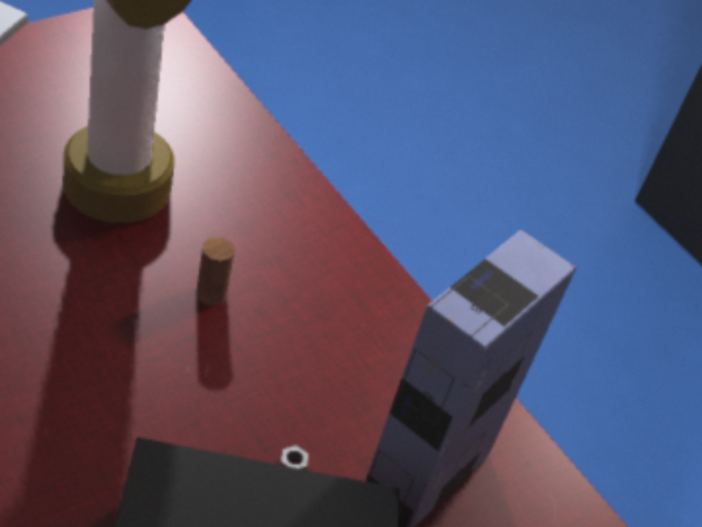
(1) So which is further, the box at pixel [467, 373] or the cylinder at pixel [215, 270]?
Solution: the cylinder
(2) So which is further, point [502, 110] or point [548, 410]?
Solution: point [502, 110]
(3) So which is further, point [59, 53] or point [92, 184]?
Solution: point [59, 53]
(4) So which is further, point [133, 176] or point [207, 496]?
Solution: point [133, 176]
(5) Length of the straight line joining the cylinder at pixel [215, 270] and point [502, 110] in cm?
Solution: around 155.1 cm
(6) How far off is point [309, 57] from whoever took this picture in cm?
Solution: around 233.6 cm
